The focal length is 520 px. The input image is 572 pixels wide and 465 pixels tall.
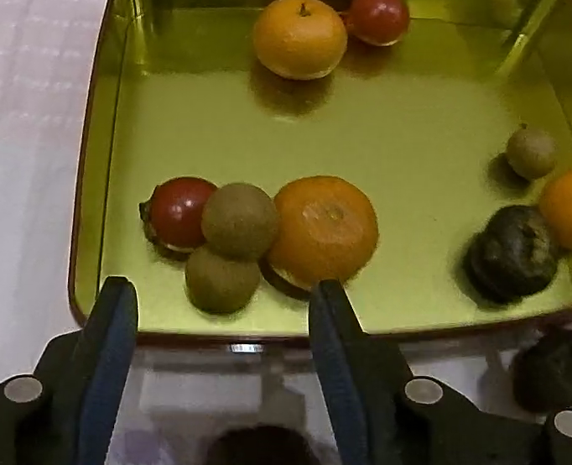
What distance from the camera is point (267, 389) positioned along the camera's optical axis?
182 mm

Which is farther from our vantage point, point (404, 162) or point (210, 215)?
point (404, 162)

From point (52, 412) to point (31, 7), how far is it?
240 mm

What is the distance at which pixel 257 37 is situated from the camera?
8.61 inches

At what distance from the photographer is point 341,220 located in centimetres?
17.7

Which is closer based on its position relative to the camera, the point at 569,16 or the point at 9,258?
the point at 9,258

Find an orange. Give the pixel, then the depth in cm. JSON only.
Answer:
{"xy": [323, 229], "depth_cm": 17.5}

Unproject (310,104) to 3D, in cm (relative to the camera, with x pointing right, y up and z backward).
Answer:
(1.2, 5.8, -23.2)

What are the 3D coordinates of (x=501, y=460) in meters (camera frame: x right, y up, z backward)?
(0.036, -0.038, -0.074)

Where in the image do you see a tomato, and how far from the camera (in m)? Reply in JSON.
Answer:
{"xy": [181, 211], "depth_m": 0.177}

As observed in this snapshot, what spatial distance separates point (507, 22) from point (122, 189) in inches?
9.02

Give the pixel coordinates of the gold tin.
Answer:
(101,127)

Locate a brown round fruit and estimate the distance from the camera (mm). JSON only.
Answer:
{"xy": [221, 278], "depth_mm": 173}

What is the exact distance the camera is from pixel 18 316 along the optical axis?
0.177 m

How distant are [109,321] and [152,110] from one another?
0.142 m

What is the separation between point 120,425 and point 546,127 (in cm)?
24.6

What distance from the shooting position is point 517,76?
260 millimetres

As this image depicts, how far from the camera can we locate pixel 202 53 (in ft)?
0.774

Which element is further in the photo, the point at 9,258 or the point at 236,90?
the point at 236,90

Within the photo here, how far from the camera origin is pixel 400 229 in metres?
0.215

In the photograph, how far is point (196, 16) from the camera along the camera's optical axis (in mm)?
243
